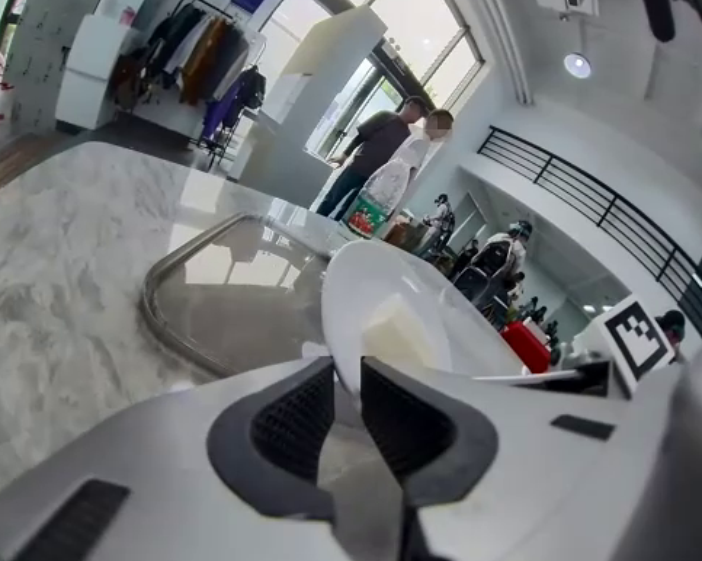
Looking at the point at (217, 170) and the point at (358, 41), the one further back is the point at (217, 170).
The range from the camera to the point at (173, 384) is 0.11 metres.
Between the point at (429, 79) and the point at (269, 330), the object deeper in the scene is the point at (429, 79).
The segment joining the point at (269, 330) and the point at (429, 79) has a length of 4.74 metres.
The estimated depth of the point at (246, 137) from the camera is 1.80 metres.
